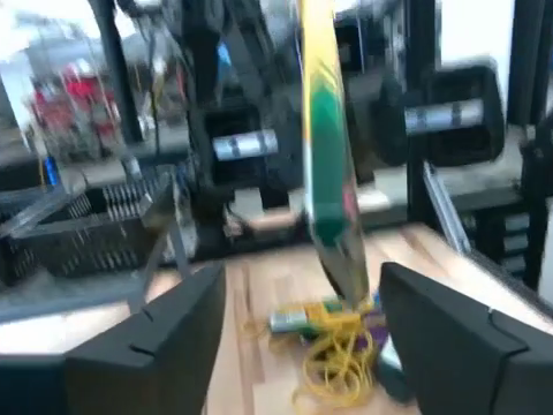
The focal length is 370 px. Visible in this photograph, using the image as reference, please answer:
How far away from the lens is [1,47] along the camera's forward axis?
3.25 metres

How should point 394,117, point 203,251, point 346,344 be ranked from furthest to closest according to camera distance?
point 203,251 > point 346,344 > point 394,117

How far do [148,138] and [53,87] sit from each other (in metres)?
3.26

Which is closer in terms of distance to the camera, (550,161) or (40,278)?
(40,278)

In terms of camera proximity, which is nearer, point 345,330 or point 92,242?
point 92,242

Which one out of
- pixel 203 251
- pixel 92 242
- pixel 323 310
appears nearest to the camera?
pixel 92 242

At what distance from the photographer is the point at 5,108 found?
3.37m

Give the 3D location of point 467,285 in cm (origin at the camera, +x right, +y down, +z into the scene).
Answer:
(23.9, 9.8, 46.7)

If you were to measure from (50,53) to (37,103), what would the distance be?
0.47m

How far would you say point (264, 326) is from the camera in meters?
0.44

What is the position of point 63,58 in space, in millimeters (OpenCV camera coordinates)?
(-2013, -1412, 3489)

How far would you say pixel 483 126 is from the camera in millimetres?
224

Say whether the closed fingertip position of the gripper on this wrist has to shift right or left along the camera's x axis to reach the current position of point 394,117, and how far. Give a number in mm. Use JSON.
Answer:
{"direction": "right", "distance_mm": 57}

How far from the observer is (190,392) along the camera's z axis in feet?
0.24

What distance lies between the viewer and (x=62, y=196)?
0.40 meters

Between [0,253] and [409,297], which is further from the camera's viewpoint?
[0,253]

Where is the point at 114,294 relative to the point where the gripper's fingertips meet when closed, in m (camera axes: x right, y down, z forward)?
(-0.138, 0.049, 0.185)

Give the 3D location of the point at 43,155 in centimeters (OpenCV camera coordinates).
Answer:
(-229.0, -51.4, 361.0)

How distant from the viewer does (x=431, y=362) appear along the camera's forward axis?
79 millimetres

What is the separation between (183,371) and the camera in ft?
0.23

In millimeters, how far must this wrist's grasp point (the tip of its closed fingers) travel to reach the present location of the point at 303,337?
318

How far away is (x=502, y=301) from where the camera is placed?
42.9cm

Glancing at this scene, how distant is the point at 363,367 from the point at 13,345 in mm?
439

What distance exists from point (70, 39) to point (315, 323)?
13.262 feet

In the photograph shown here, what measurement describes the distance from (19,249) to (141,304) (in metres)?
0.12

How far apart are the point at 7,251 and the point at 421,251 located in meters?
0.51

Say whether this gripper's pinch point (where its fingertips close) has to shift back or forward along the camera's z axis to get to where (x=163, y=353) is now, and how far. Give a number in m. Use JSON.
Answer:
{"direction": "back", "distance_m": 0.050}
